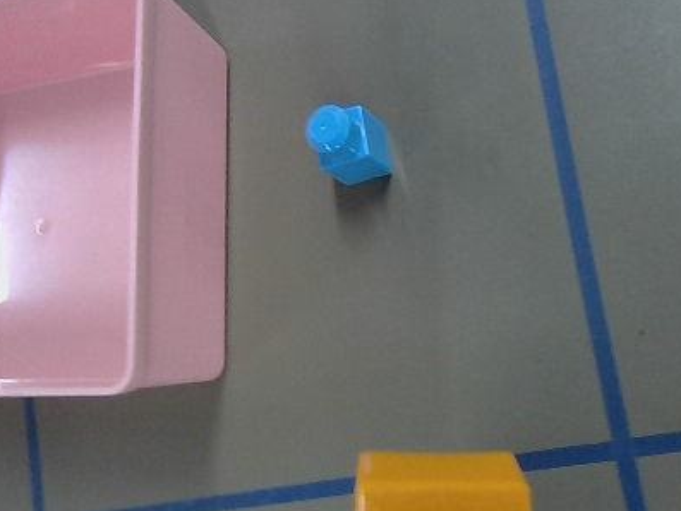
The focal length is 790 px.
1. Looking at this photo, what's the depth of the spot at column 524, row 227? Report lengths in cm.
43.8 cm
2. From where this photo was taken, how far away is the spot at column 105, row 287? Report lengths in cm.
55.2 cm
3. Does the spot at column 570, row 367 lie farther from the camera than the spot at column 28, row 139? Write 1 for yes and 0 for no.
0
